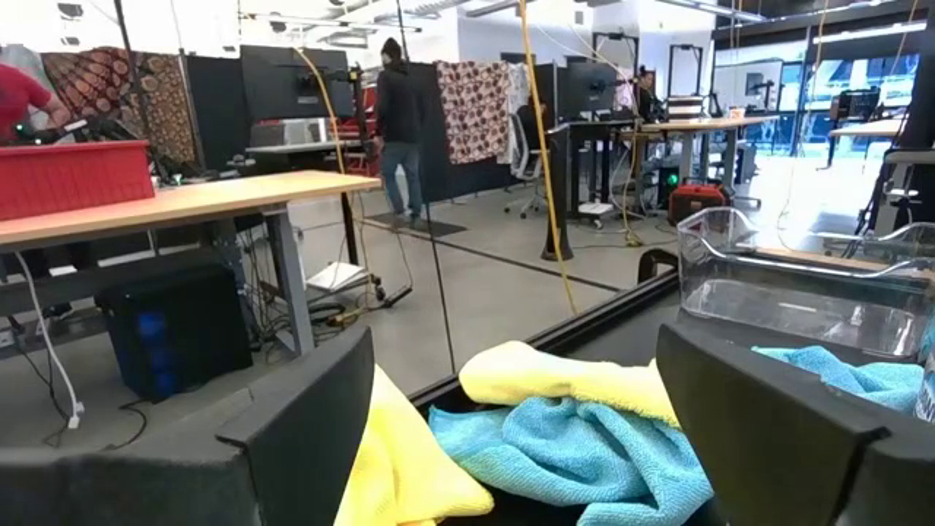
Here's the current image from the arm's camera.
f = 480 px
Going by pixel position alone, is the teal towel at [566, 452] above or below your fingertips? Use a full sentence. The teal towel at [566, 452] appears below the fingertips in the photo.
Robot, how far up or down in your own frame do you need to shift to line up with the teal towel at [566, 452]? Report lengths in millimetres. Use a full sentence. The TCP, moving up or down in the tool frame to center on the teal towel at [566, 452], needs to go 162 millimeters down.
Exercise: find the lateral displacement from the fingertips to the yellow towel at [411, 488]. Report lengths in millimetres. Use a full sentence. The TCP must translate sideways to align with the yellow towel at [411, 488], by 47 millimeters left.
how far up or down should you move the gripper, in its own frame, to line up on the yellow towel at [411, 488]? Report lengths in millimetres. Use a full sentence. Aligning the fingers with the yellow towel at [411, 488], as seen in the wrist camera, takes a vertical move of 167 millimeters down.
